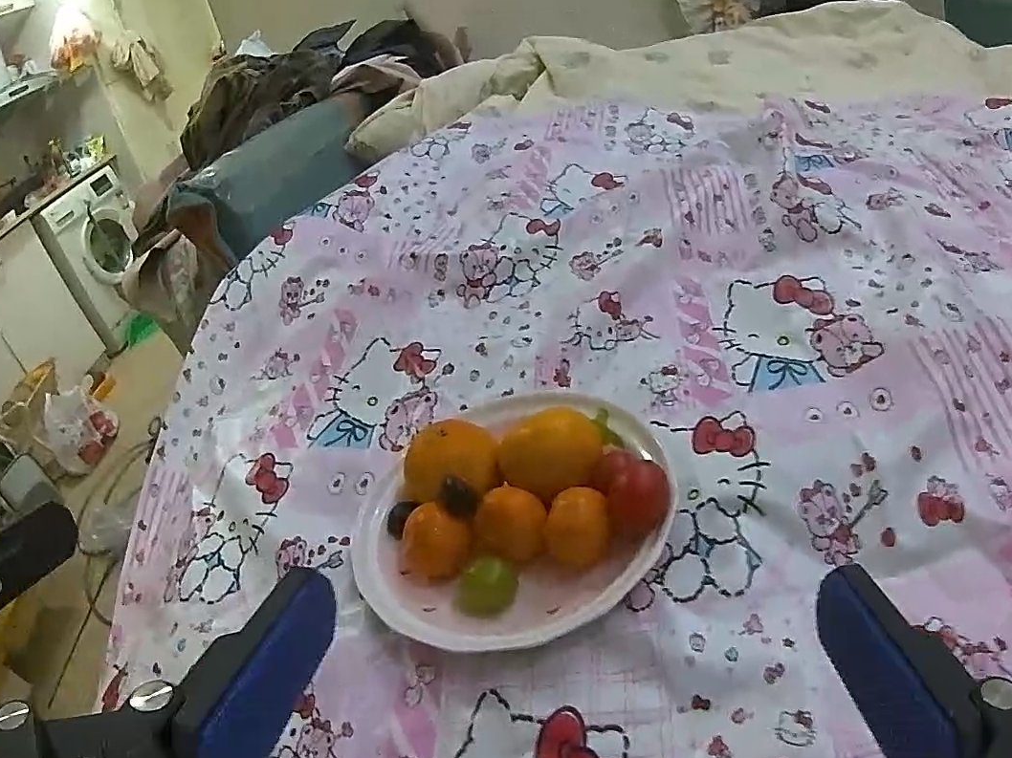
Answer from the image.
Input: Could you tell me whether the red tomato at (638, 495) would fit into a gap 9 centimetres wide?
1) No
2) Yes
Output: 2
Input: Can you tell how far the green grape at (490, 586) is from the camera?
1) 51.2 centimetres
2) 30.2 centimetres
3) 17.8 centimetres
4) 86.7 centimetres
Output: 2
